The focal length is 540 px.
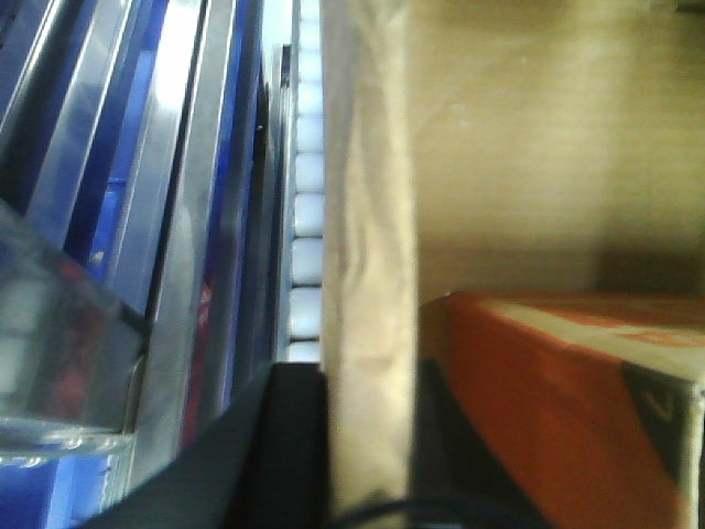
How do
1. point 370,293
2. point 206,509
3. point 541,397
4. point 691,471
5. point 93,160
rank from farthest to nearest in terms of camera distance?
point 93,160 > point 541,397 > point 691,471 > point 370,293 > point 206,509

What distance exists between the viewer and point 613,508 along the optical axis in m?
0.153

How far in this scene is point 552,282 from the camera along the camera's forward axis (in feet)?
0.892

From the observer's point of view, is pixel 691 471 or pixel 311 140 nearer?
pixel 691 471

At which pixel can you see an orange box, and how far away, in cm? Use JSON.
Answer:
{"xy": [551, 409], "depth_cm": 18.2}

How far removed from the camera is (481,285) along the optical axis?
27.0cm

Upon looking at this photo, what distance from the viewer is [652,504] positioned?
0.448ft

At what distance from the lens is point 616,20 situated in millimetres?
270

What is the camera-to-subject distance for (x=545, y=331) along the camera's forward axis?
0.187m

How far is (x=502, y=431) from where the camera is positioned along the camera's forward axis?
0.733 ft

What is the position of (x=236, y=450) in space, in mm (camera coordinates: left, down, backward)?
(15, 31, -80)

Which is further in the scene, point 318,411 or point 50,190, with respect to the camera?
point 50,190

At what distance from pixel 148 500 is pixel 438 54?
0.255 metres

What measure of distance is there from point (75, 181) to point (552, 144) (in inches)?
10.88

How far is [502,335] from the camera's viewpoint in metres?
0.218

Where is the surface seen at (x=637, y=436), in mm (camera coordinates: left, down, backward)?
(-75, 51, -139)

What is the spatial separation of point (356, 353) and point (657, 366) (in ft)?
0.279

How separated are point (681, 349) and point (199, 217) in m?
0.286
